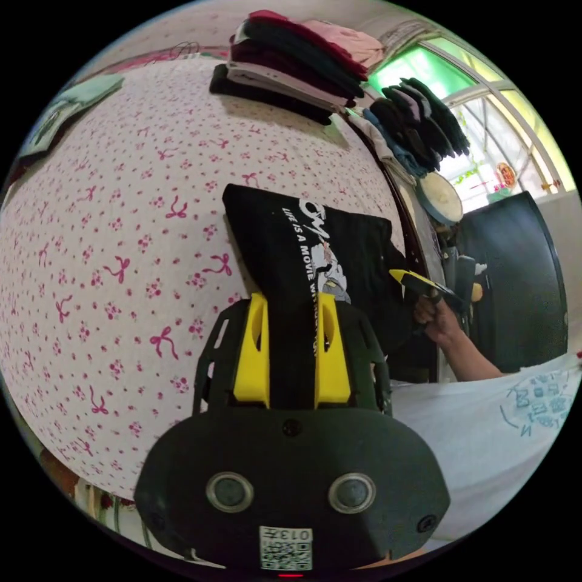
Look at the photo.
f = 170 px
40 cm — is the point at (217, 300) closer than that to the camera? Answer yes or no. Yes.
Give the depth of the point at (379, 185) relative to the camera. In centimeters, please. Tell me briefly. Roughly 57.9 cm from the viewpoint.
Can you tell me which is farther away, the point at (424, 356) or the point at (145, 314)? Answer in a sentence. That would be the point at (424, 356).
